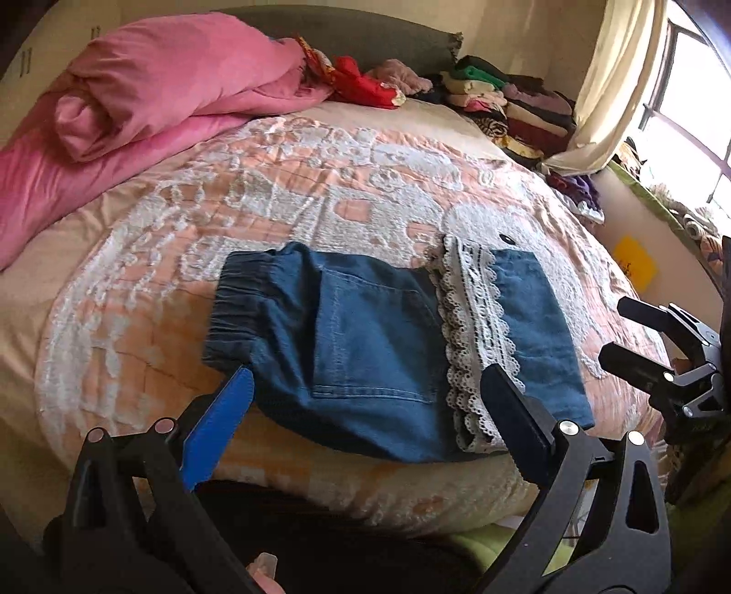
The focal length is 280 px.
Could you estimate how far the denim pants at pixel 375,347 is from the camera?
~0.200 metres

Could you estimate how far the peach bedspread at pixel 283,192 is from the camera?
~0.345 metres

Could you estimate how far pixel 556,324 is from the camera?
~0.264 metres

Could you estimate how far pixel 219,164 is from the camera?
~0.365 metres

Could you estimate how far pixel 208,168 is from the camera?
~0.354 metres

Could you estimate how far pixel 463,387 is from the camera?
~0.199 metres

